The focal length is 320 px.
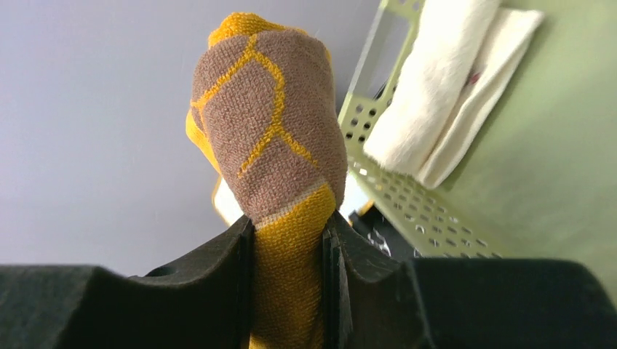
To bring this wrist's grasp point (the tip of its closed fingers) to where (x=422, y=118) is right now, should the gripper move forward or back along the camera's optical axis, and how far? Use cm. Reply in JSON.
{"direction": "forward", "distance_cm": 11.5}

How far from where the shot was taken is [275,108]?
0.111 meters

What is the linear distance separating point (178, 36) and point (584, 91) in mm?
357

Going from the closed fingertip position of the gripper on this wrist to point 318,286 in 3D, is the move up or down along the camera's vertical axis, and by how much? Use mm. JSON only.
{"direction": "down", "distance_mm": 21}

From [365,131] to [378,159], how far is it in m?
0.053

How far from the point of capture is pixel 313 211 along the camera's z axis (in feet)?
0.357

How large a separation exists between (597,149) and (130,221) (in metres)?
0.680

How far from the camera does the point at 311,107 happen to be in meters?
0.116

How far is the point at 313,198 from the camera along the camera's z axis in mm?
109

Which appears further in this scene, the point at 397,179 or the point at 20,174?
the point at 20,174

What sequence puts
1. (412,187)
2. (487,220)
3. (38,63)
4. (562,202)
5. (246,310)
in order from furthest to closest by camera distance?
(38,63) > (412,187) > (487,220) > (562,202) > (246,310)

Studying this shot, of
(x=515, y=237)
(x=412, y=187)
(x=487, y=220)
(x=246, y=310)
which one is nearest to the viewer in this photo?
(x=246, y=310)

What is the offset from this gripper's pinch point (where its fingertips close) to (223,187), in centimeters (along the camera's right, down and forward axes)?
(-13.6, -0.1, 38.1)

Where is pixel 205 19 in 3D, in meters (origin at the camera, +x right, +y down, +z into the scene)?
(-0.106, -0.163, 0.323)

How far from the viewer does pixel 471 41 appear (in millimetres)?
244

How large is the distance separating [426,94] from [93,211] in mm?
594

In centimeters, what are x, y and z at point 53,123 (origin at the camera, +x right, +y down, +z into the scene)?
(-33.1, -7.1, 40.4)

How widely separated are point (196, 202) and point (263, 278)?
1.704ft

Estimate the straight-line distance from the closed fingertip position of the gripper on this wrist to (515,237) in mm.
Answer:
180

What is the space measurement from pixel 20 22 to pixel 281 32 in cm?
34.2

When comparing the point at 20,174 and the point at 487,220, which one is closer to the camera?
the point at 487,220

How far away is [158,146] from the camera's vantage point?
46.0cm

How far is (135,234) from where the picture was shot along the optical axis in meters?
0.653

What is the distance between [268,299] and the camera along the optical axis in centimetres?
10.6

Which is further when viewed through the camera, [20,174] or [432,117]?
[20,174]

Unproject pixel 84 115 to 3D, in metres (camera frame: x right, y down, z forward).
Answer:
(-0.288, -0.080, 0.401)

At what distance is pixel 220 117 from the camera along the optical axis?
113 mm
